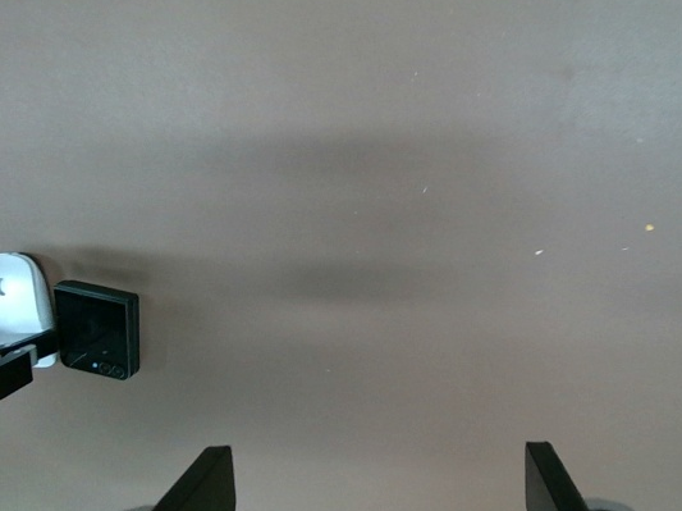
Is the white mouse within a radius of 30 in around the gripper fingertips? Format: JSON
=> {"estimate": true}
